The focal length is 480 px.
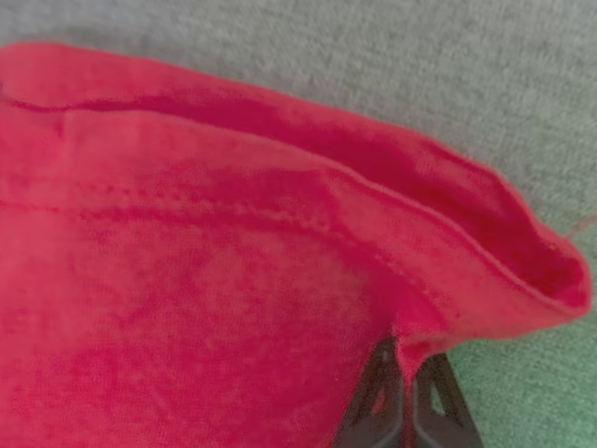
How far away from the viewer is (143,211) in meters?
0.120

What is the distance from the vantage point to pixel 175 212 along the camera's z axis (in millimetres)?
118

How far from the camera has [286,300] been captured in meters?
0.107

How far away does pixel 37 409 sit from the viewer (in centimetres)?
11.3

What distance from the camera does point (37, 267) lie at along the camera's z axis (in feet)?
0.391

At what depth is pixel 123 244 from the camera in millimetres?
120

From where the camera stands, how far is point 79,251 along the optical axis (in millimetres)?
120
